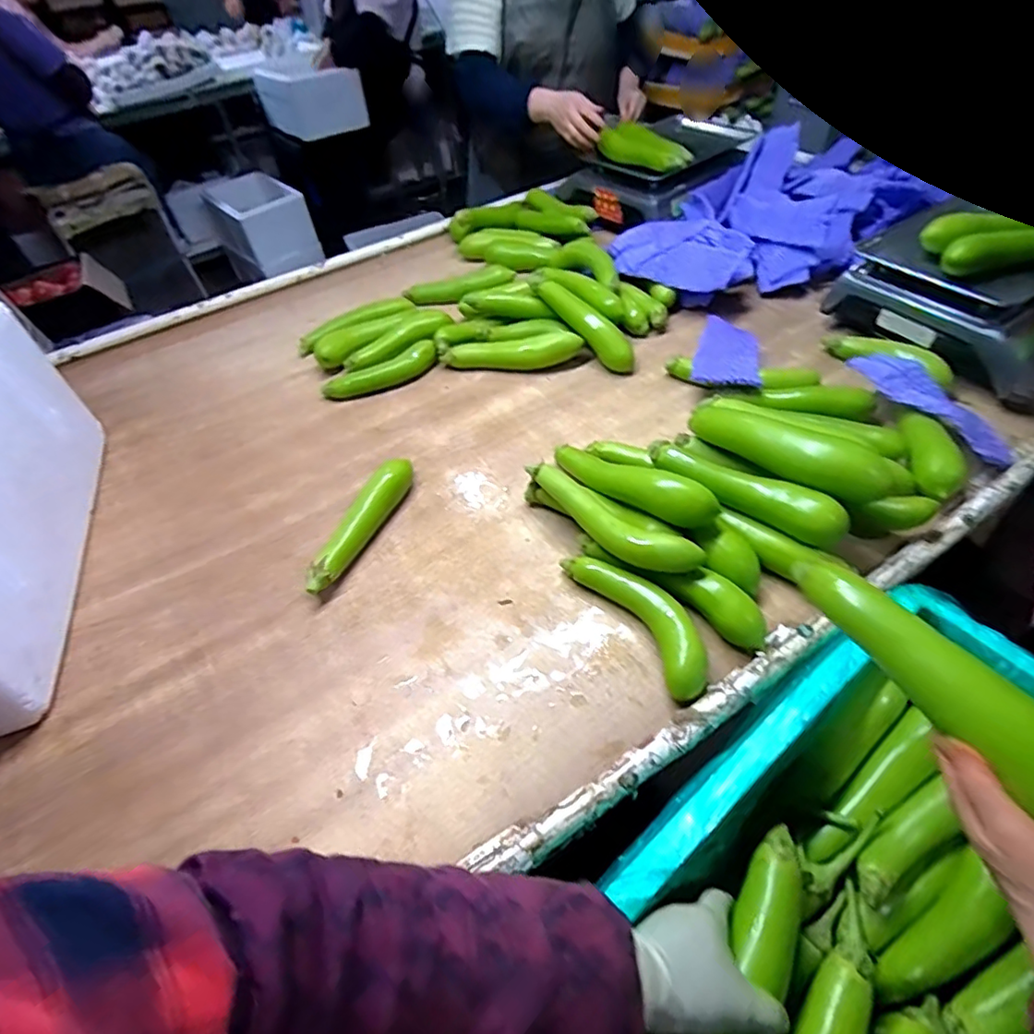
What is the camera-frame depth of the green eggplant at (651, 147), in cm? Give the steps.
Opposite edges: (599, 137), (693, 158)
Real span parallel to the image plane ≈ 19.5 cm
Apparent span = √((693 − 599)² + (158 − 137)²) = 96 px
Focal length ≈ 570 px
Distance from the camera = focal length × real span / apparent span = 570 × 19.5 / 96 = 115.8 cm
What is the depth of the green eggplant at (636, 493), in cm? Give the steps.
Opposite edges: (555, 452), (716, 516)
Real span parallel to the image plane ≈ 20.9 cm
Apparent span = √((716 − 555)² + (516 − 452)²) = 173 px
Distance from the camera = focal length × real span / apparent span = 570 × 20.9 / 173 = 68.9 cm
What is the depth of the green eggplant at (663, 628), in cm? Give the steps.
Opposite edges: (576, 556), (697, 699)
Real span parallel to the image plane ≈ 20.2 cm
Apparent span = √((697 − 576)² + (699 − 556)²) = 187 px
Distance from the camera = focal length × real span / apparent span = 570 × 20.2 / 187 = 61.6 cm
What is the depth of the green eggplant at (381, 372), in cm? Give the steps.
Opposite edges: (324, 398), (437, 351)
Real span parallel to the image plane ≈ 20.5 cm
Apparent span = √((437 − 324)² + (398 − 351)²) = 122 px
Distance from the camera = focal length × real span / apparent span = 570 × 20.5 / 122 = 95.8 cm
